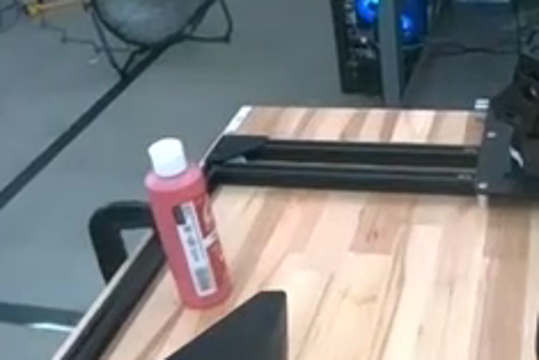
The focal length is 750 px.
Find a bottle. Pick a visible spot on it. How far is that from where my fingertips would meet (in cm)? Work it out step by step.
Where the fingertips would meet: pixel (429, 316), depth ≈ 11.0 cm
Bottle: pixel (175, 180), depth ≈ 62.6 cm
Forward = object depth − fingertip depth = 62.6 − 11.0 = 51.6 cm
Right of the fingertips ≈ -16.5 cm
Down from the fingertips ≈ -2.4 cm
Total distance = √(forward² + right² + down²) = √(51.6² + (-16.5)² + (-2.4)²) = 54.2 cm
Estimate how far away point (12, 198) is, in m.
2.577
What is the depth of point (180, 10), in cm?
343.4
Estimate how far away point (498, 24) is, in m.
2.855
